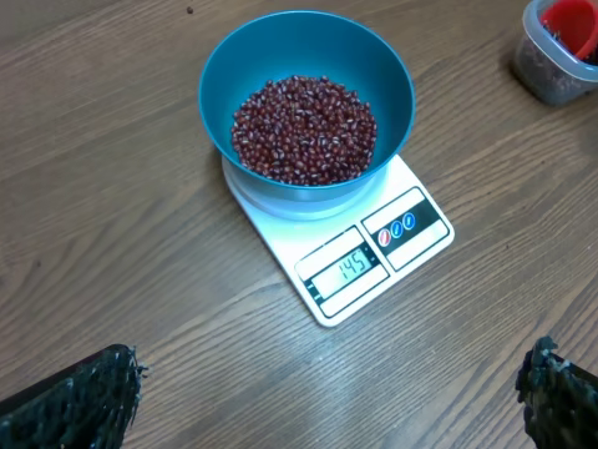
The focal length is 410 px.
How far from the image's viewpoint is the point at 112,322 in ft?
1.139

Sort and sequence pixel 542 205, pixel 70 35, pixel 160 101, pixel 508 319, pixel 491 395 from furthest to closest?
pixel 70 35
pixel 160 101
pixel 542 205
pixel 508 319
pixel 491 395

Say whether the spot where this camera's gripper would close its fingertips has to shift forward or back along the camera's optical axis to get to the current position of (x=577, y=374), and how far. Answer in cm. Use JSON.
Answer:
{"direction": "back", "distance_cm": 2.0}

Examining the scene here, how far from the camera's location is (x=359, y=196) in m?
0.355

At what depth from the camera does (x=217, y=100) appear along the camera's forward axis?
1.098 feet

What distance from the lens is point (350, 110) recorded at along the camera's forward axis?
0.364 m

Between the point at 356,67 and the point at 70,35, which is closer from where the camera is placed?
the point at 356,67

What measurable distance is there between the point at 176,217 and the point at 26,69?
23.6cm

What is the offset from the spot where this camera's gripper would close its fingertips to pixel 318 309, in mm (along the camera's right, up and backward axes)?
(9, -37, -241)

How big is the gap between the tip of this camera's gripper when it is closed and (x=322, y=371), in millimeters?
255

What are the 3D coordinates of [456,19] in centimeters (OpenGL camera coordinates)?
(19.5, 25.3, -48.2)

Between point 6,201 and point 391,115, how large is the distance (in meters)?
0.353

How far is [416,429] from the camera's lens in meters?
0.318

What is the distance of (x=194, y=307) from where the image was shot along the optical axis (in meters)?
0.352

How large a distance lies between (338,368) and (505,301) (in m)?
0.166

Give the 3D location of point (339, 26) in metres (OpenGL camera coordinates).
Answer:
(0.035, 0.168, -0.342)

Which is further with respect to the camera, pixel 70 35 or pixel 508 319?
pixel 70 35

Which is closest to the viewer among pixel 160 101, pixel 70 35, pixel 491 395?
pixel 491 395

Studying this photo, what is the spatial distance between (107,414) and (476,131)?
431 mm

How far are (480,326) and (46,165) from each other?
428mm

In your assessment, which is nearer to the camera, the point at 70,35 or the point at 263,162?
the point at 263,162

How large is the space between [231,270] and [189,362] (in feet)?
0.270

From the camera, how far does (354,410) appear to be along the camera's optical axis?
0.323 m

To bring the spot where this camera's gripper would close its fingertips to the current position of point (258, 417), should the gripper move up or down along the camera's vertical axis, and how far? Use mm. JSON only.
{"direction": "down", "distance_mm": 118}

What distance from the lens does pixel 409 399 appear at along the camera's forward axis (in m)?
0.326

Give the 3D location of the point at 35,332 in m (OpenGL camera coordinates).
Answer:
(-0.212, -0.087, -0.344)

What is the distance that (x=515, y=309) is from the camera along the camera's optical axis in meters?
0.354
